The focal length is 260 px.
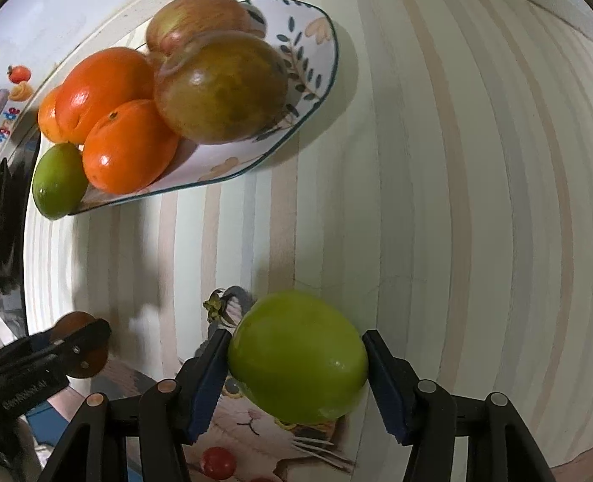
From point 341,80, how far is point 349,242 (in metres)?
0.10

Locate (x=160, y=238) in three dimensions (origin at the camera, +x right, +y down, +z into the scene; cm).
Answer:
(-9.2, -0.3, 16.1)

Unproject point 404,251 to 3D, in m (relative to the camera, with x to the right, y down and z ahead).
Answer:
(0.054, 0.004, 0.124)

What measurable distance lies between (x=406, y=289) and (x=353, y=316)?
0.101ft

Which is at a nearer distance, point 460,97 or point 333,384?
point 333,384

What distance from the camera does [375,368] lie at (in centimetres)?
8.5

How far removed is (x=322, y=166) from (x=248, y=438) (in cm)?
17.6

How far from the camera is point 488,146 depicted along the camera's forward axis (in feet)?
0.38

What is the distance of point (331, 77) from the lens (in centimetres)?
10.9

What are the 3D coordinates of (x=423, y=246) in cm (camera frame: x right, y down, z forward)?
(6.4, 0.2, 12.1)

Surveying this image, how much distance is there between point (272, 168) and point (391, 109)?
0.08 m

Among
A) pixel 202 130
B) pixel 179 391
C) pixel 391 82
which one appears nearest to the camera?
pixel 179 391

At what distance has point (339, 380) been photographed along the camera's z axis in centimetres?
8.0

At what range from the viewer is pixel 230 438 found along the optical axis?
13.8cm

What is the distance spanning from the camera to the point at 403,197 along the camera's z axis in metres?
0.13

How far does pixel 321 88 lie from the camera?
0.11 metres

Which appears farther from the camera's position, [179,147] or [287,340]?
[179,147]

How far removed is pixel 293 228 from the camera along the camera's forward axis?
13.9cm

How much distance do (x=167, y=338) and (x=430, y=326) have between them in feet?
0.54

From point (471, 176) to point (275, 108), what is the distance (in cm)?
10.8

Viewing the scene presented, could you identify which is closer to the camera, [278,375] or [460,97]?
[278,375]

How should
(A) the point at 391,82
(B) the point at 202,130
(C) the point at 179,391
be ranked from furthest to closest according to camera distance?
(A) the point at 391,82, (B) the point at 202,130, (C) the point at 179,391

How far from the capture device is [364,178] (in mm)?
131
